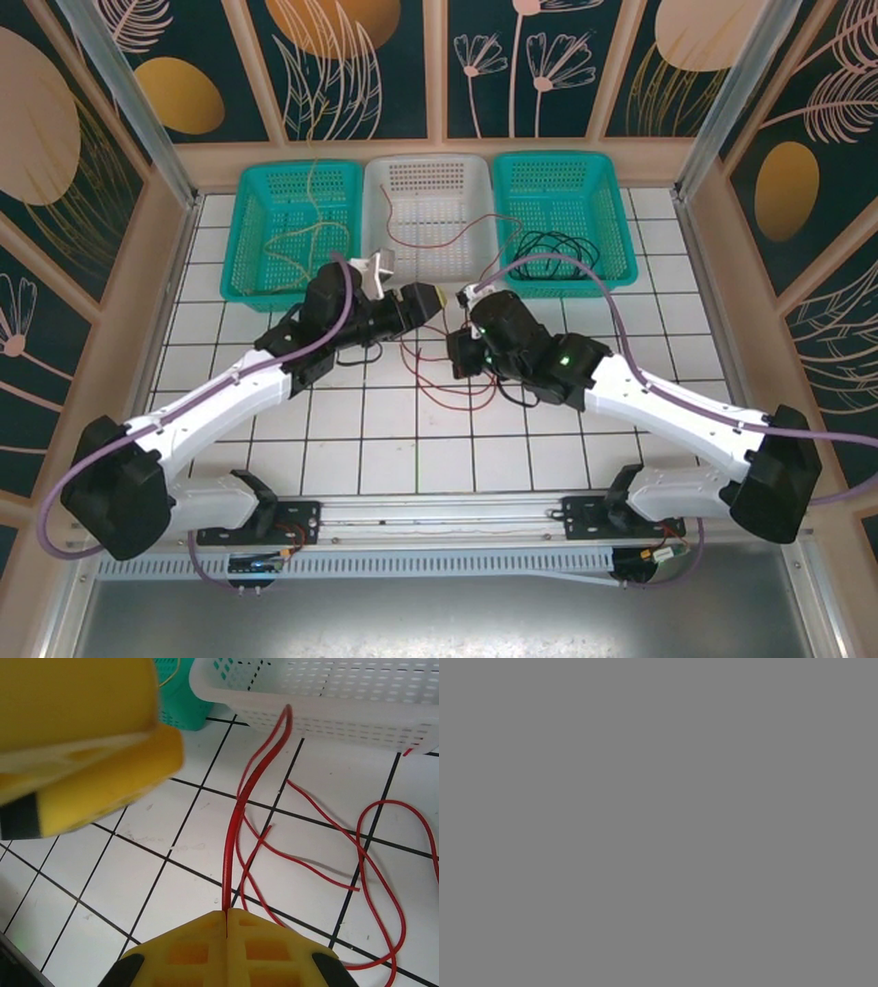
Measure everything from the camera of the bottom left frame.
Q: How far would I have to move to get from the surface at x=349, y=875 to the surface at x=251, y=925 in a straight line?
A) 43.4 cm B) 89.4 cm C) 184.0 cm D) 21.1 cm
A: D) 21.1 cm
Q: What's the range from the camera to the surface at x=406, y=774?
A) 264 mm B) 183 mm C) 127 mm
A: A) 264 mm
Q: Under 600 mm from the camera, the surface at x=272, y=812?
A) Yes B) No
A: A) Yes
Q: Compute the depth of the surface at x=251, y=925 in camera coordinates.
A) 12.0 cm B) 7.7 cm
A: B) 7.7 cm
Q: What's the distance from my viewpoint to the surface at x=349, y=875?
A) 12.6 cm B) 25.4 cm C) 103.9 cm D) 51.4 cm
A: B) 25.4 cm
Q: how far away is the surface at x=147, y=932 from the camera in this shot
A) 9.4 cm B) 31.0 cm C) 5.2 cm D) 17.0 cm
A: B) 31.0 cm
